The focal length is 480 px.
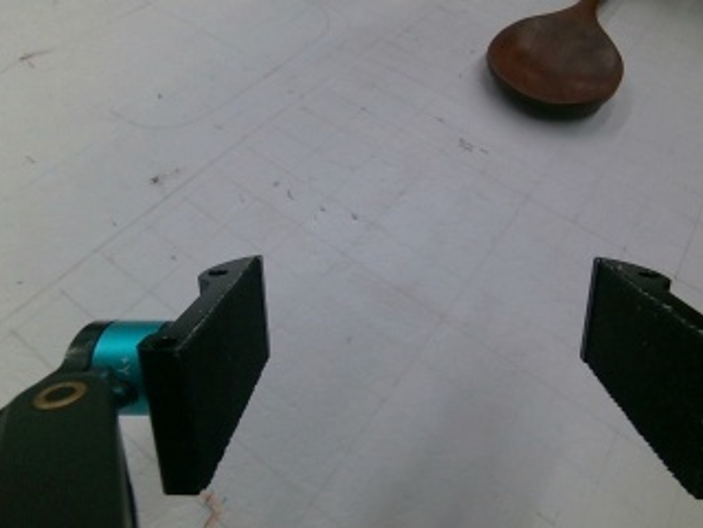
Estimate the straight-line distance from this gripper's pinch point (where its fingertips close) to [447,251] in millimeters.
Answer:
94

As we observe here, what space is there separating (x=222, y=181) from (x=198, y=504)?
0.436ft

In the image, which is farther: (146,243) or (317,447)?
(146,243)

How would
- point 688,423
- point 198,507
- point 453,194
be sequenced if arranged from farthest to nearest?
point 453,194, point 198,507, point 688,423

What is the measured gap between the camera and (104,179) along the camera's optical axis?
0.708 feet

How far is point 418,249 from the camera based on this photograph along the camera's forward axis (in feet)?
0.662

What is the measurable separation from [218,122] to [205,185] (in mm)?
43

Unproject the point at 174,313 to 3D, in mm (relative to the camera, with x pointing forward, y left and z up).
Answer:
(180, 65, -18)

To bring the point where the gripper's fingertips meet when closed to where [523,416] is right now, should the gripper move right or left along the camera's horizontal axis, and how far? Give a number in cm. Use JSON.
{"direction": "right", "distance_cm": 4.3}

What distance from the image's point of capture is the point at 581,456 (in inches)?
6.12

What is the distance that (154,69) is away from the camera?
10.32 inches

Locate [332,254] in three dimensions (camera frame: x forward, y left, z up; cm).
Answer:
(19.8, 0.7, 0.4)

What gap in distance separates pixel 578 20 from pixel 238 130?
215mm

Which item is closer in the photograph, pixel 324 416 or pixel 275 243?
pixel 324 416

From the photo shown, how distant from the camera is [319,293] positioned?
0.616ft

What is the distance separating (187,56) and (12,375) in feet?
0.617

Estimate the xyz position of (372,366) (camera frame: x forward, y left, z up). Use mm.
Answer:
(171, -8, -37)

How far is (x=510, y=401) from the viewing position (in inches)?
6.53

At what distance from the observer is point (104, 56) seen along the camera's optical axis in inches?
10.49

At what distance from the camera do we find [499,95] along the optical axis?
0.265 m

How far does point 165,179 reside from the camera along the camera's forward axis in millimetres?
218

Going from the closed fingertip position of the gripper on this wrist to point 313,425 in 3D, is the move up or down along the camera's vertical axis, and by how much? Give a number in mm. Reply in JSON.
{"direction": "down", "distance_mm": 47}

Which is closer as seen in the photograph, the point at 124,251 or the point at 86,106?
the point at 124,251

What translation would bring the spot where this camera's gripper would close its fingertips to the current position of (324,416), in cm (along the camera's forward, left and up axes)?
(4.9, 2.6, -4.5)

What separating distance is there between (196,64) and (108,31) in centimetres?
6.1

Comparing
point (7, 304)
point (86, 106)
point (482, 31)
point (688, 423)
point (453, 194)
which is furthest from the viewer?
point (482, 31)

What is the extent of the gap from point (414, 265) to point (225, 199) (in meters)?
0.088
